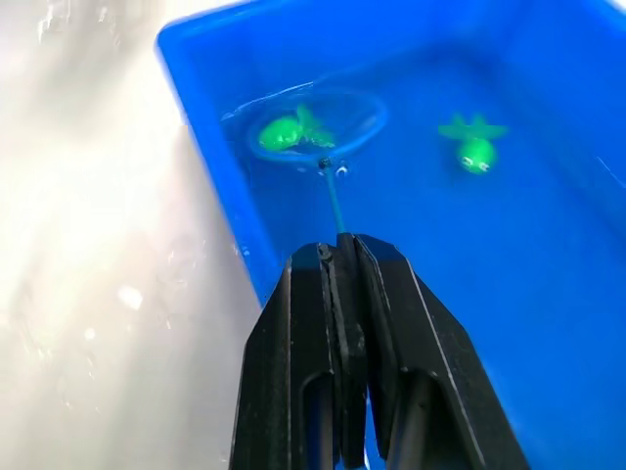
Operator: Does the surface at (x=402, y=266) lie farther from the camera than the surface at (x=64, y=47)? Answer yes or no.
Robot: No
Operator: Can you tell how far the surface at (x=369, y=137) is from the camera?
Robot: 19.5cm
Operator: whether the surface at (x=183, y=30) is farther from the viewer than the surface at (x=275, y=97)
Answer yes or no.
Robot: No
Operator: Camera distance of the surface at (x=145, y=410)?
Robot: 17.8cm
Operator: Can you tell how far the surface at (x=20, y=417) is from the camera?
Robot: 17.8cm
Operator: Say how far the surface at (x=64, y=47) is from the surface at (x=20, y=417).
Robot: 27.0cm
